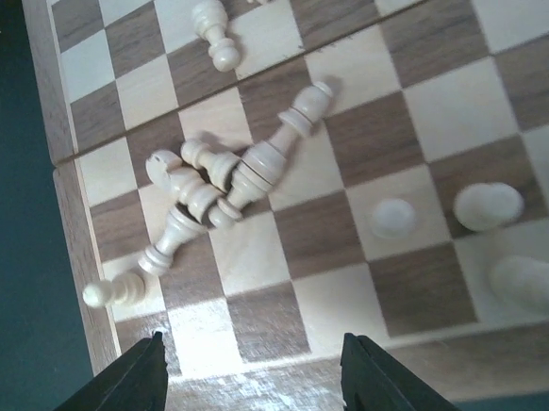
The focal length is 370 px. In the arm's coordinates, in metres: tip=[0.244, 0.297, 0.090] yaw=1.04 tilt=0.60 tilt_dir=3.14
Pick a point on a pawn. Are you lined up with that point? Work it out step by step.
Pawn: pixel (210, 19)
Where the gripper would land if lowered straight down: (299, 316)
Error right in the image ≈ -0.033 m
Error up in the image ≈ 0.123 m
Image right, in the arm's axes = (cos(yaw), sin(yaw)) = (cos(1.04), sin(1.04)) = (0.506, 0.862)
Image up, in the arm's axes = (-sin(yaw), cos(yaw)) = (-0.862, 0.506)
Move = error right × image right + error up × image up = -0.033 × (0.506, 0.862) + 0.123 × (-0.862, 0.506) = (-0.123, 0.034) m
Target = tip + move = (0.244, 0.297) + (-0.123, 0.034) = (0.121, 0.331) m
Distance to move = √((-0.123)² + 0.034²) = 0.128 m
Lined up (within 0.02 m)? 0.128 ≥ 0.02, so no
